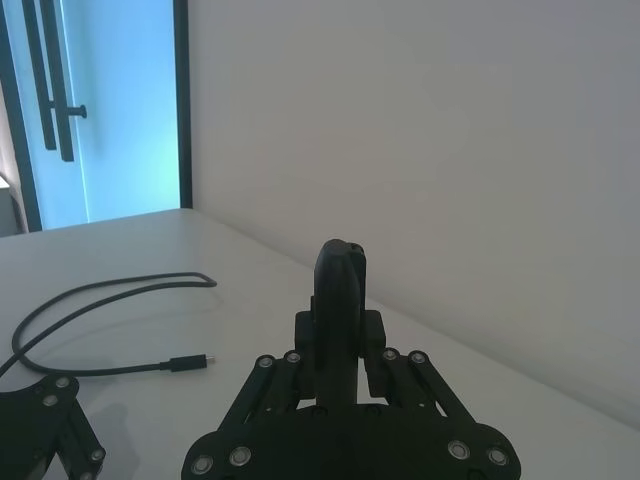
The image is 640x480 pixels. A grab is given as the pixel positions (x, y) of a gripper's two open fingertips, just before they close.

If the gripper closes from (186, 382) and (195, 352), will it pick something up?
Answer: Yes

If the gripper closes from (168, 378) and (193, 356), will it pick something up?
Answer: No

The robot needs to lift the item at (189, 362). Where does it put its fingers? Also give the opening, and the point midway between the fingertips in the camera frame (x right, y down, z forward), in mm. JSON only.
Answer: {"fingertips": [[178, 391], [182, 346]], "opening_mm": 56, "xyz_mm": [-114, 103, 317]}

